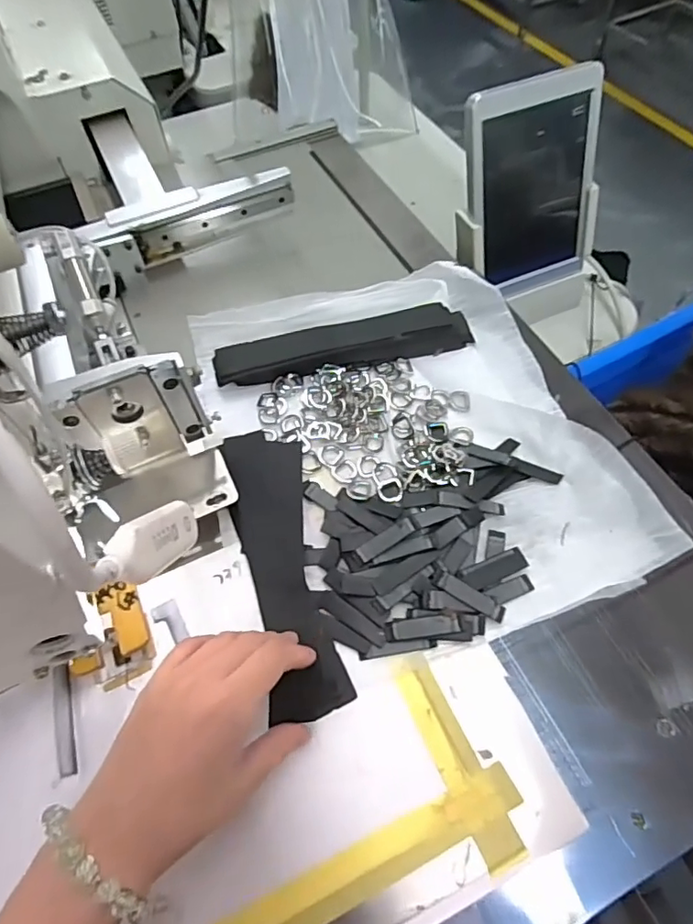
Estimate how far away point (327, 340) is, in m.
0.46
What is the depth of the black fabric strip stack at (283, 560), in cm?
37.5
